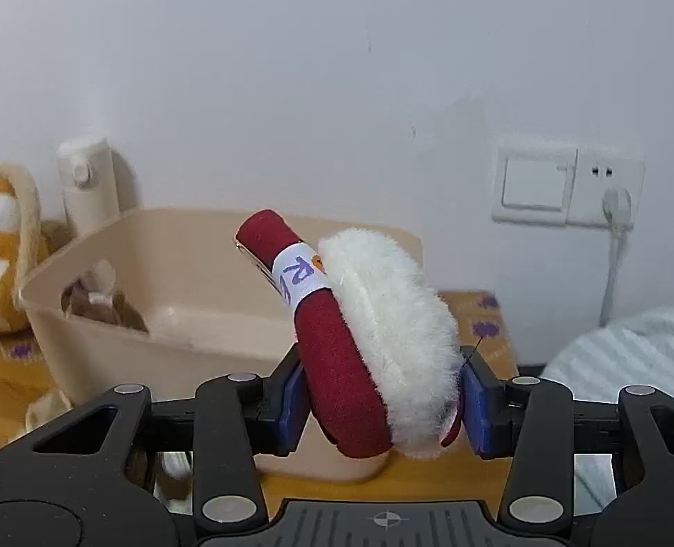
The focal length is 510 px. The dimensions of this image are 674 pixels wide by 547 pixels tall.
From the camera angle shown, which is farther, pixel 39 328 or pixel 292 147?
pixel 292 147

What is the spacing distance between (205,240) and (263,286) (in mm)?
72

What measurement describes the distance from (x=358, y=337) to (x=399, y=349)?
0.010m

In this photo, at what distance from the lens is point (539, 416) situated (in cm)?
8.2

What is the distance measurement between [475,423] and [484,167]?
45.9 centimetres

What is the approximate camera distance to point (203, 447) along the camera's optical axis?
76 mm

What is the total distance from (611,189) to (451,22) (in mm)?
248

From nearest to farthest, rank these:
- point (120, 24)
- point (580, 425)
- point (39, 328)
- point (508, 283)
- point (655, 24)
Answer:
point (580, 425) → point (39, 328) → point (655, 24) → point (120, 24) → point (508, 283)

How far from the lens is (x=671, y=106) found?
462mm

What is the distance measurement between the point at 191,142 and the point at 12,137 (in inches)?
10.44

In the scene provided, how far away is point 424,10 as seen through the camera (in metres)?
0.457

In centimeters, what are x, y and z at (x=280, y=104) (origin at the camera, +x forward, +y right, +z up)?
(51.8, -6.0, 17.3)

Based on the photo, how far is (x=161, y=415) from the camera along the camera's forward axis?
0.303 ft

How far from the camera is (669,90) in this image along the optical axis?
45.5cm

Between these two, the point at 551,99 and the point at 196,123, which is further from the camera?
the point at 196,123

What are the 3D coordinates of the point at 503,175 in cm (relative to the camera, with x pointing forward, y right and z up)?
(52.2, 17.5, 10.2)

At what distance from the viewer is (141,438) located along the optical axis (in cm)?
8.2

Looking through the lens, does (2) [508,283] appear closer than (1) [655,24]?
No

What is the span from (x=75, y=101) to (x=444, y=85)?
422 mm

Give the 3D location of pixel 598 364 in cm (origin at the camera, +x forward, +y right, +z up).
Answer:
(43.9, 24.1, -8.9)

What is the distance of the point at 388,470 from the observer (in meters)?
0.356

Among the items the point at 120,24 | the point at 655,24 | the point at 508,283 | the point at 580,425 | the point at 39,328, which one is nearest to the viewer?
the point at 580,425

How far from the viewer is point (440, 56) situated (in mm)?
477
